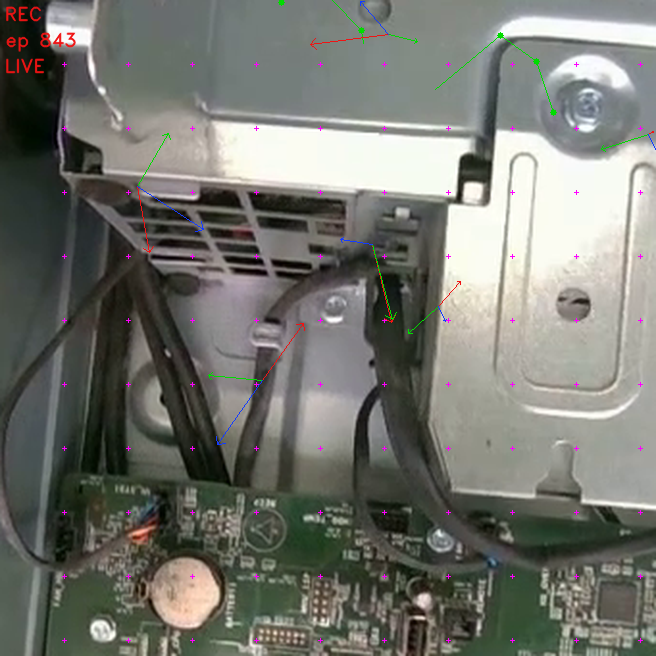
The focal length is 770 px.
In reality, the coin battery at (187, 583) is 2.1cm wide.
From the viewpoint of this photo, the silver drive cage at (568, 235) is 13.8cm away.
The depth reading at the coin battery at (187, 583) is 21.3cm.
